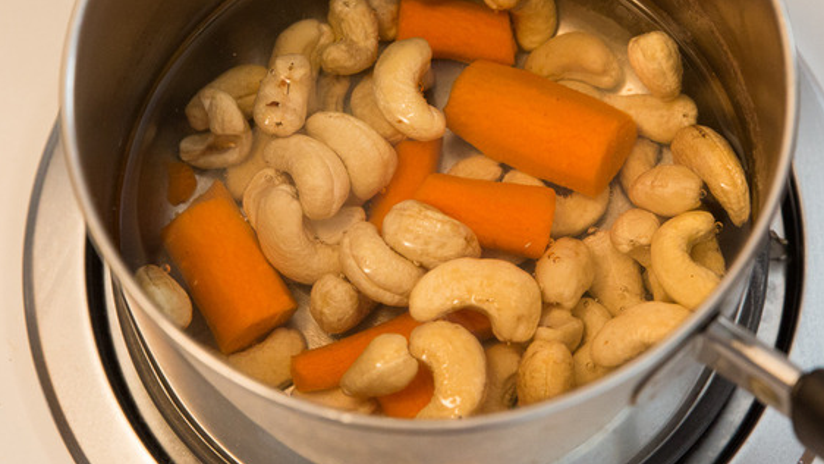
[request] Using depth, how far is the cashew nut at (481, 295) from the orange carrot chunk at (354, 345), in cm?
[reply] Approx. 3.5 centimetres
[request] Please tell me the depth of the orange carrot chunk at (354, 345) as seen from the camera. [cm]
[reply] Approx. 32.8 centimetres
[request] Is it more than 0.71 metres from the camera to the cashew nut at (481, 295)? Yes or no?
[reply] No
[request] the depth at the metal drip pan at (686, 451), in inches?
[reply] Approx. 12.1 inches
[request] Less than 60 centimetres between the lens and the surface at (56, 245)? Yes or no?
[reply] Yes
